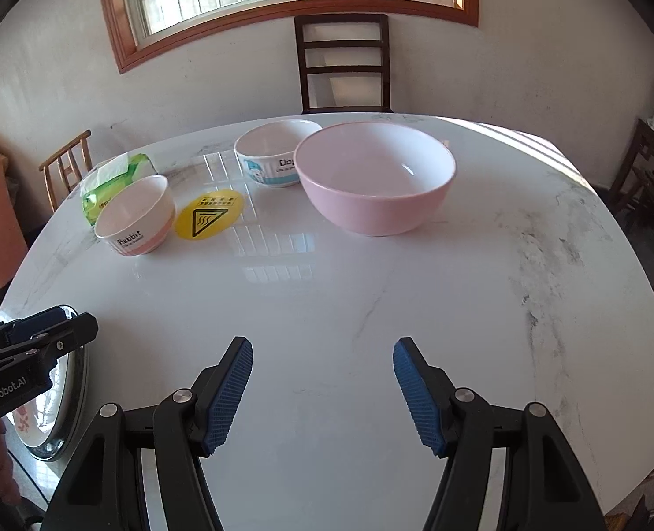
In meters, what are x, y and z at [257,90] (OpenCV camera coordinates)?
(-0.280, -0.715, 0.918)

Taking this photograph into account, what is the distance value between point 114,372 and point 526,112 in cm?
159.8

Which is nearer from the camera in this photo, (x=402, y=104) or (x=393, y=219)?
(x=393, y=219)

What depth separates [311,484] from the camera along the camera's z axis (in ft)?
0.462

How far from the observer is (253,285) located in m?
0.250

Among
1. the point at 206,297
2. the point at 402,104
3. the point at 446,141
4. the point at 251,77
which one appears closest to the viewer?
the point at 206,297

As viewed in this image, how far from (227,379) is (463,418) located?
0.254 feet

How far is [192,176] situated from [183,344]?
0.303 meters

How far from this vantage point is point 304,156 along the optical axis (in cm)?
25.0

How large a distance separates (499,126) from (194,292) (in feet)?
4.528

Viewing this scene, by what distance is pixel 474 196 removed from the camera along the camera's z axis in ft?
1.030

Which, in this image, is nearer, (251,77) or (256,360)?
(256,360)

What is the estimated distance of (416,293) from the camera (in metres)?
0.231

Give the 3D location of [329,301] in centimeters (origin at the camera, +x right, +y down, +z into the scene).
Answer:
(0.3, 3.1, 23.4)

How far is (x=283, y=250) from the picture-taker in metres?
0.275

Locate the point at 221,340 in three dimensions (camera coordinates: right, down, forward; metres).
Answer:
(-0.091, 0.064, 0.216)

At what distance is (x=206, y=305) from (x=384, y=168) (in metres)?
0.230

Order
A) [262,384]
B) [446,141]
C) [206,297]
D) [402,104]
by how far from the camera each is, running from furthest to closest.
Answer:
[402,104], [446,141], [206,297], [262,384]

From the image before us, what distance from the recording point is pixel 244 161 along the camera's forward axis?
300mm

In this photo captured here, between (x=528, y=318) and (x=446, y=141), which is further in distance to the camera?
(x=446, y=141)

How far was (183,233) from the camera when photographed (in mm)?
309

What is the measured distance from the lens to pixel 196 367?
20.0 cm

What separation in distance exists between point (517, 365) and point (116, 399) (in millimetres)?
364
